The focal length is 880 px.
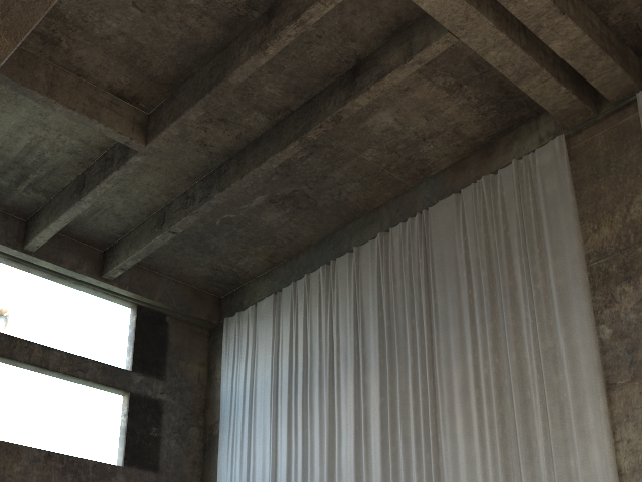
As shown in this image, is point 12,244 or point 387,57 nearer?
point 387,57

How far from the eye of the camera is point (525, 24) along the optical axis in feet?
35.4

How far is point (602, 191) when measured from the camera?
11566mm

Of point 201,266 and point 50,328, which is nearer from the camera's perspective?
point 201,266

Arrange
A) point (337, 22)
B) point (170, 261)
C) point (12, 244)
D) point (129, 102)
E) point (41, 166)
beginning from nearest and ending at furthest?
point (337, 22), point (129, 102), point (41, 166), point (12, 244), point (170, 261)

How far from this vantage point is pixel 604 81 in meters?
11.6

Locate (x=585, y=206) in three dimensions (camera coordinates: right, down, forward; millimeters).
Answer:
(3475, -450, 11681)

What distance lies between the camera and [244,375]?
15.9m

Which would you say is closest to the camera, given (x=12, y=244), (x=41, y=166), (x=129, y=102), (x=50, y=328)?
(x=129, y=102)

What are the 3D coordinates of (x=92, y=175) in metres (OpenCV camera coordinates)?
(-3.43, -0.94, 13.92)

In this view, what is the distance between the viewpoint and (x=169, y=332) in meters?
16.9

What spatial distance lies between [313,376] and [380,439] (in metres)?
2.12

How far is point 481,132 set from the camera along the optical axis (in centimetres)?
1332

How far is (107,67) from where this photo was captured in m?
12.3

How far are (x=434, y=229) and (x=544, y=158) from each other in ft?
6.69

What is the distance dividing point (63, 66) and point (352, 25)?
3.84 m

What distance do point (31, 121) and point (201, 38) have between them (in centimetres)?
307

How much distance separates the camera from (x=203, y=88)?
39.5 ft

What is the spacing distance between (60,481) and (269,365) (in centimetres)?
393

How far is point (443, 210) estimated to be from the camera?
13.5 meters

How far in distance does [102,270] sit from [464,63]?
24.7 feet

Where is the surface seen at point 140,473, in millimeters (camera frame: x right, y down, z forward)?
(-3166, 4036, 15221)

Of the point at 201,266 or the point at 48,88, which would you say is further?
the point at 201,266
